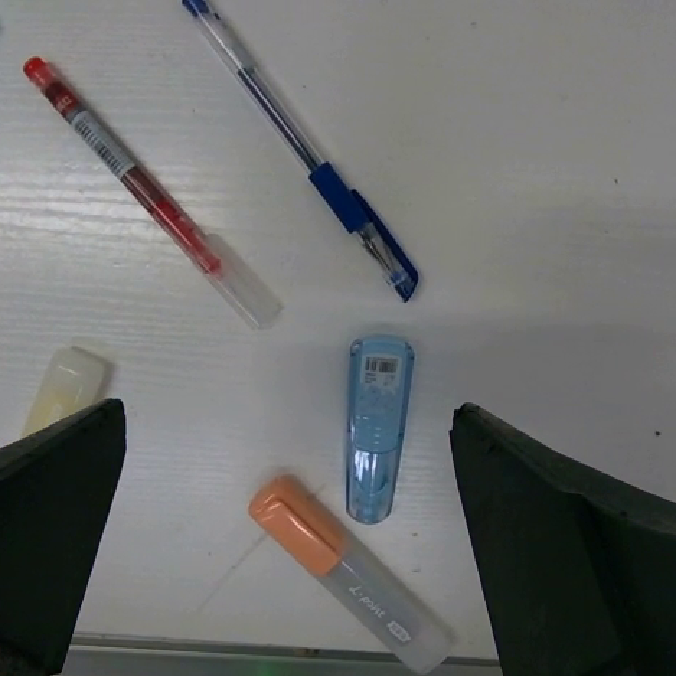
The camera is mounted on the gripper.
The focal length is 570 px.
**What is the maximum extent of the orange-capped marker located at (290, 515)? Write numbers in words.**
Twelve centimetres

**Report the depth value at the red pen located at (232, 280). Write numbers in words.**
Twenty-four centimetres

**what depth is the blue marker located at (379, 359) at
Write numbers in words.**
Twenty-three centimetres

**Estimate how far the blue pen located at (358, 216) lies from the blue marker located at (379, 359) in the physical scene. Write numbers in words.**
Six centimetres

